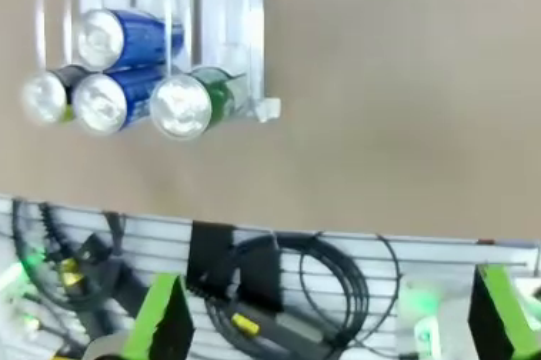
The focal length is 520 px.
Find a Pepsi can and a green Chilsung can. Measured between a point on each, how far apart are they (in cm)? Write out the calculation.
Pepsi can: at (110, 100), depth ≈ 39.7 cm
Green Chilsung can: at (190, 103), depth ≈ 39.1 cm
Gap across the image ≈ 7.2 cm
Depth gap = 39.7 - 39.1 = 0.6 cm
Total distance = √(gap across the image² + depth gap²) = √(7.2² + 0.6²) = 7.2 cm
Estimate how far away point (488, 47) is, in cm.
50.1
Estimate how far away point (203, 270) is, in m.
0.724
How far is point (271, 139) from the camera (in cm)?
53.9
